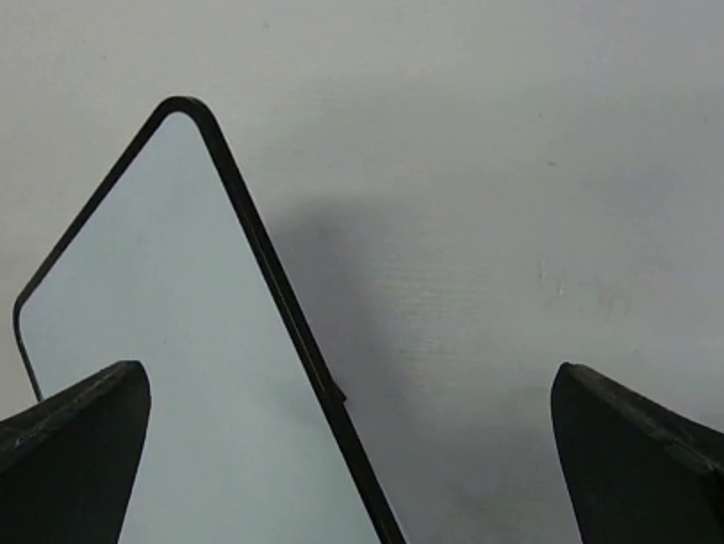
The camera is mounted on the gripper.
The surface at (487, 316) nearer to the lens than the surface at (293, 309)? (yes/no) no
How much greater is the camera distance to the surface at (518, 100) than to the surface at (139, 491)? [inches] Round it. 3
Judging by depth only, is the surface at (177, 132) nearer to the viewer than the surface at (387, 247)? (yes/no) yes
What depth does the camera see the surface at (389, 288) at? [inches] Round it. 15
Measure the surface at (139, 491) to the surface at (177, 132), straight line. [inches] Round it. 6
